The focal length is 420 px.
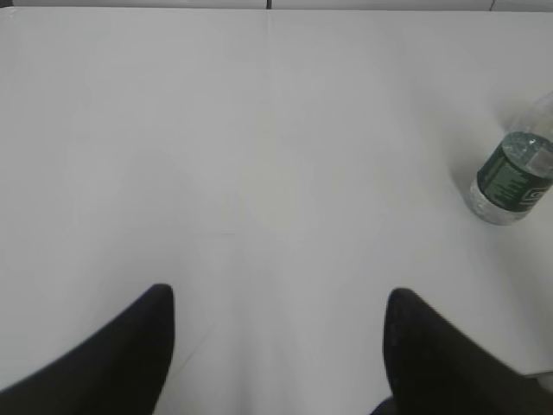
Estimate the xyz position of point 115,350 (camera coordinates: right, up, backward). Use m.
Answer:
(-0.032, -0.030, -0.083)

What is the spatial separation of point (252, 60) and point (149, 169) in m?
0.220

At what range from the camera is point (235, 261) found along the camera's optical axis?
1.166ft

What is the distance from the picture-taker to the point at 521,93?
0.540 m

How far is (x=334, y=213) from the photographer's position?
396 millimetres

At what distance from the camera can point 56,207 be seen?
37.9 centimetres

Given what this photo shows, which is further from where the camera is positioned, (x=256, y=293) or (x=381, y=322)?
(x=256, y=293)

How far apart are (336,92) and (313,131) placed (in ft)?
0.264

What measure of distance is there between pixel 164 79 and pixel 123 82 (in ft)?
0.151

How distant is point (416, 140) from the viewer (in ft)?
1.538

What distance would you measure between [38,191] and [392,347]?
15.12 inches

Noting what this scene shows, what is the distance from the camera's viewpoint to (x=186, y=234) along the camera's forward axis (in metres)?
0.369

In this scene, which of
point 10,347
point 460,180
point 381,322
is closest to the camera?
point 381,322

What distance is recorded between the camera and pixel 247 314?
326 mm

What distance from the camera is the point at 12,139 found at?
0.430 metres

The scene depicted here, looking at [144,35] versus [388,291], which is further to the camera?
[144,35]

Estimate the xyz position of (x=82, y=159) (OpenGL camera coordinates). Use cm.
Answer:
(-19.3, 3.5, -41.8)
